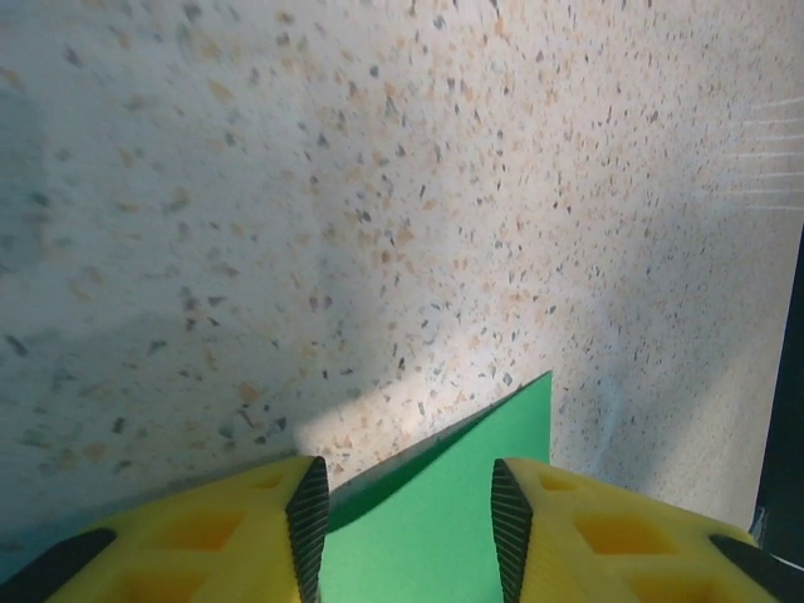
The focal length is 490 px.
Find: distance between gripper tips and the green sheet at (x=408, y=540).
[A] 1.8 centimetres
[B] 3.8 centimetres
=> B
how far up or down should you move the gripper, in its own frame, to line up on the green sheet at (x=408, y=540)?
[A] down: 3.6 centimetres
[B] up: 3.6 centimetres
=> A
